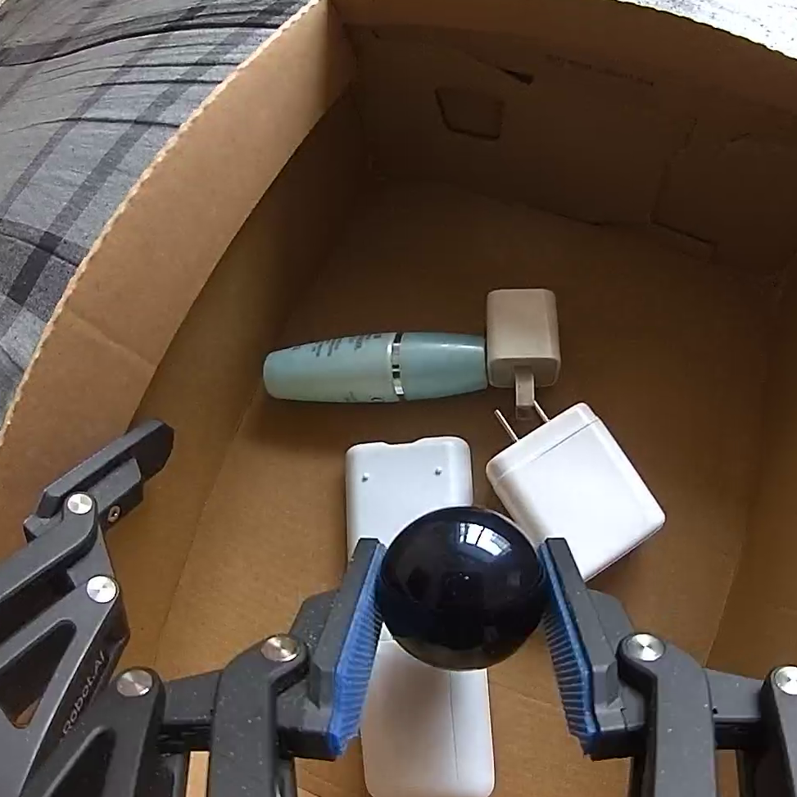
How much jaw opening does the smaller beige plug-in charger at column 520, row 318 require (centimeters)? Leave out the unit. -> 2.6
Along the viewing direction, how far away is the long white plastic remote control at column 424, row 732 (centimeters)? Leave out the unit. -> 14.5
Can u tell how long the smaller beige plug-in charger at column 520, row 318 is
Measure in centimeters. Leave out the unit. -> 4.8
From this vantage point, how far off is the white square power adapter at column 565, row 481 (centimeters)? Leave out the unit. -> 15.9
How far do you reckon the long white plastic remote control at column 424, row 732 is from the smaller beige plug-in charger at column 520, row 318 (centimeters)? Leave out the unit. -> 14.9
